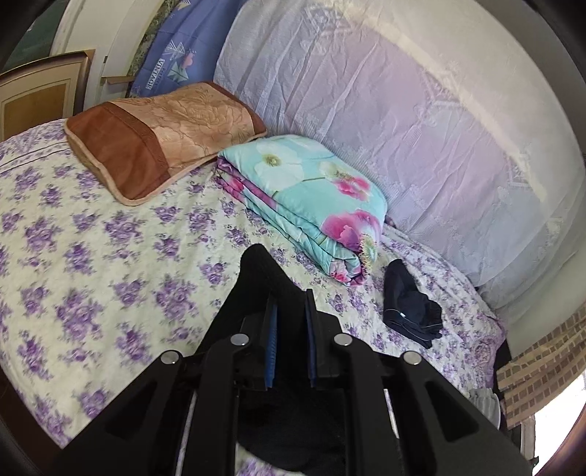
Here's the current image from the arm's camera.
[INFO] the brown pillow near x=161, y=135 camera depth: 38 cm.
[INFO] depth at the small dark folded garment near x=410, y=307: 59 cm.
[INFO] real distance the folded turquoise floral blanket near x=307, y=197 to the small dark folded garment near x=410, y=307: 44 cm.
[INFO] the folded turquoise floral blanket near x=307, y=197 observed depth: 51 cm.
[INFO] deeper of the spot at x=441, y=244 and the spot at x=448, y=356: The spot at x=441, y=244.
